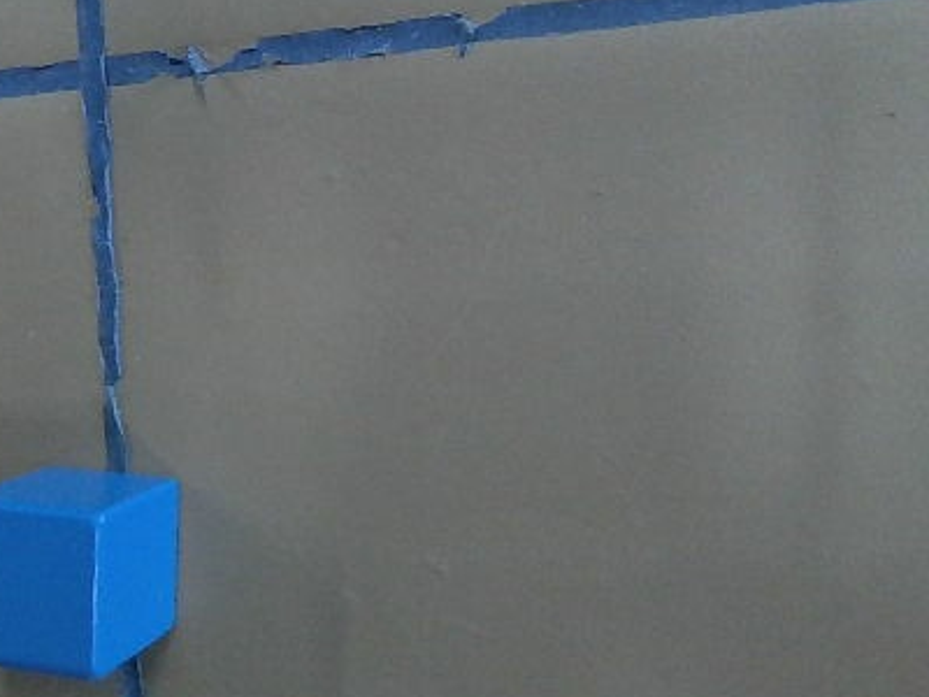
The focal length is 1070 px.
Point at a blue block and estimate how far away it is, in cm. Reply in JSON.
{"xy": [63, 551], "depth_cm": 30.6}
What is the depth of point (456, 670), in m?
0.333
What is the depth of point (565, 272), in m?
0.321
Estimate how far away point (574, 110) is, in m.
0.319
